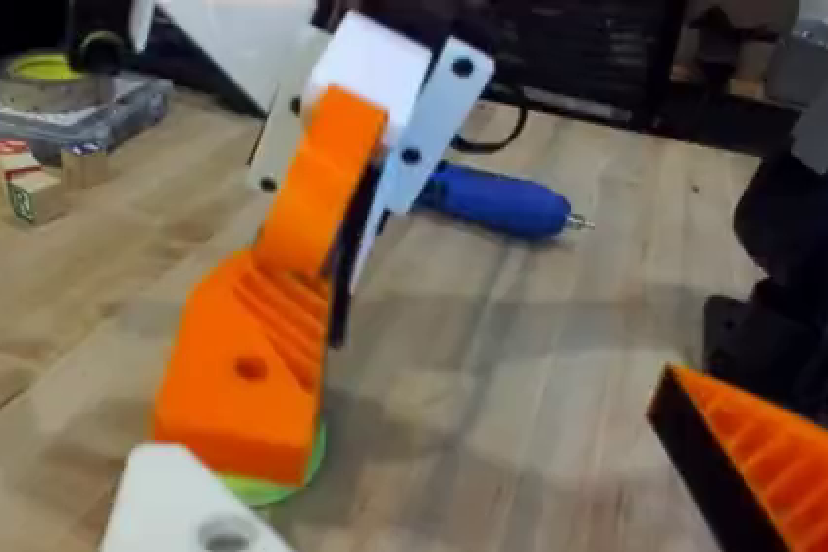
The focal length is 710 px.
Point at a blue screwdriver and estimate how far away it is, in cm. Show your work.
Position in the image: (495, 197)
Endpoints: (494, 231), (511, 177)
Apparent span = √((511 − 494)² + (231 − 177)²) = 57 px
True span ≈ 4.7 cm
Distance from the camera = focal length × true span / apparent span = 710 × 4.7 / 57 = 58.5 cm
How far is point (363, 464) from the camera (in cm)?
39.2
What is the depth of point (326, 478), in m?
0.382
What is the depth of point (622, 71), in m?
1.474
